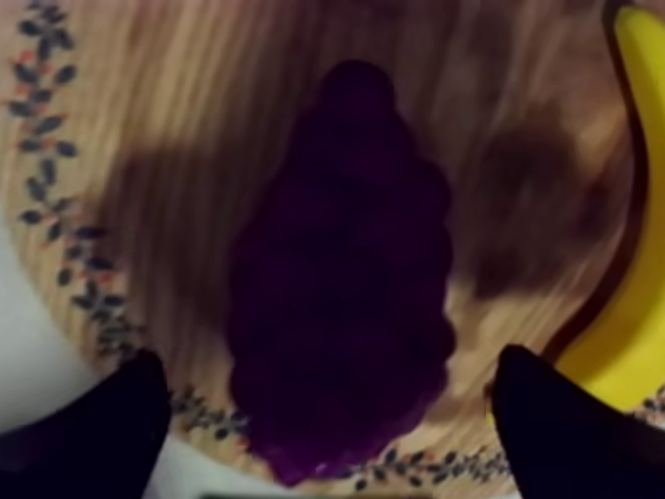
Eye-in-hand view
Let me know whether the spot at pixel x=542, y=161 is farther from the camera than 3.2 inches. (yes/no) Yes
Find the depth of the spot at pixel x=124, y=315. 6.3 inches
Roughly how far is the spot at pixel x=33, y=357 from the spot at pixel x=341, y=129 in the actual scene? 6.2 inches
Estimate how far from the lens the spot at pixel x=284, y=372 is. 4.7 inches
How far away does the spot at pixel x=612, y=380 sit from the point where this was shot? 5.6 inches
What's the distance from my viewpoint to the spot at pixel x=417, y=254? 4.5 inches
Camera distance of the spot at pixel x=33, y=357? 7.1 inches
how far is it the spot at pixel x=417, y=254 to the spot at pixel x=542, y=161 2.2 inches
